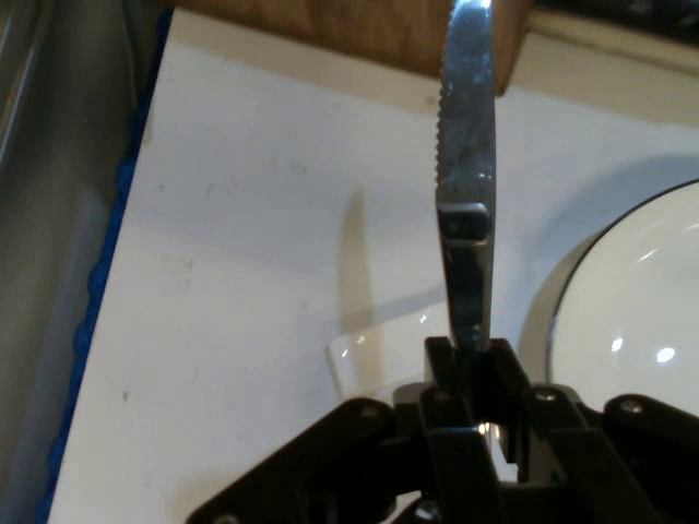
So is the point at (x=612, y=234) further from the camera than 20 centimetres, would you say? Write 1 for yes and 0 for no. 1
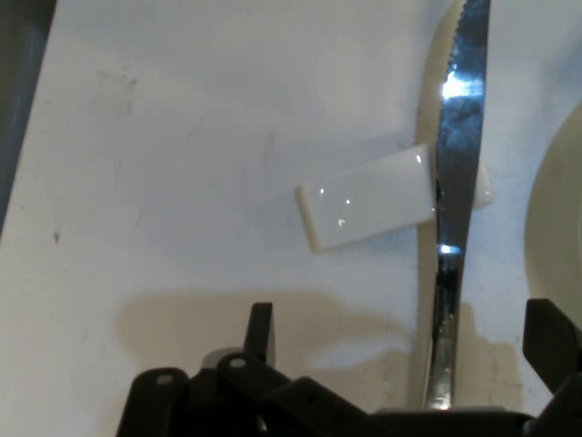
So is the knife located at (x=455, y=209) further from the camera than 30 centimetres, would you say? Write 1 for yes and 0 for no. 0
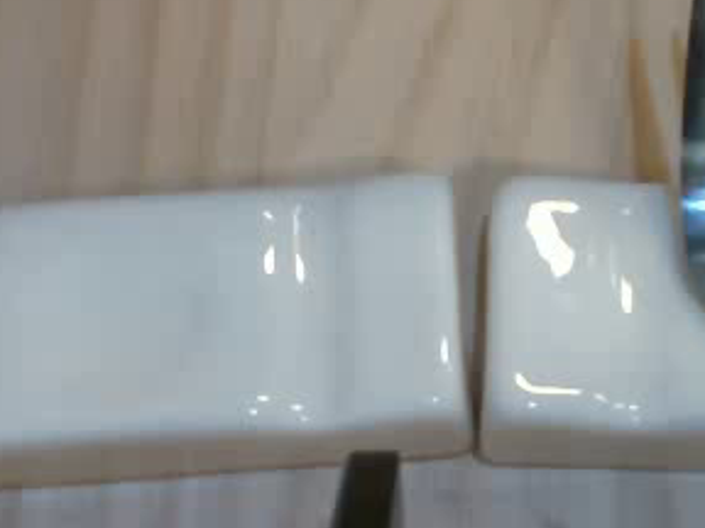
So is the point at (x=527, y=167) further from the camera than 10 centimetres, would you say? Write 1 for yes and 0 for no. 1
